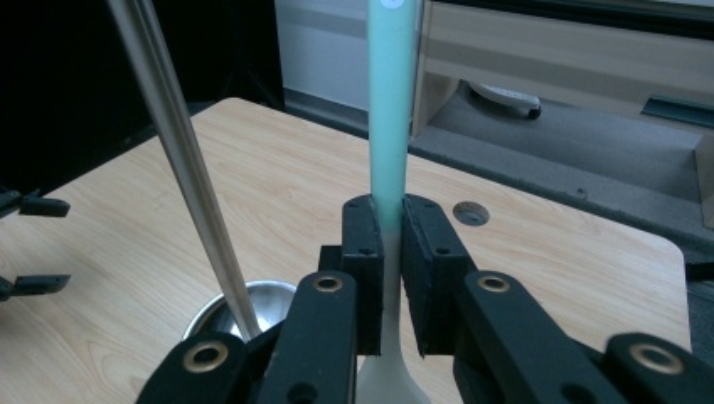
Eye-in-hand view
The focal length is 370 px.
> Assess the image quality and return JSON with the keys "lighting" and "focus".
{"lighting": "moderate indoor light with a very dark area at the upper left", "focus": "slightly soft overall"}
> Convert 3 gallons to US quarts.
Three US gallons equal 12 US quarts.
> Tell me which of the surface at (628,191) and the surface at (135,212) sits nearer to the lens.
The surface at (135,212).
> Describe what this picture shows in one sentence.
A black robotic gripper holds an upright utensil-like object with a teal upper part and a pale lower part over a wooden-looking table, with a metal rod, a shiny metal bowl and another gripper's fingertips to the left.
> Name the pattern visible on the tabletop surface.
Light wood grain
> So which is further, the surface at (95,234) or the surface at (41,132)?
The surface at (41,132).
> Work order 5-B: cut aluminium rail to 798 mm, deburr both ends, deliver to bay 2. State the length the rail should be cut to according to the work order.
798 mm
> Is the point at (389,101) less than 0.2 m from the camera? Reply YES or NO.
YES.
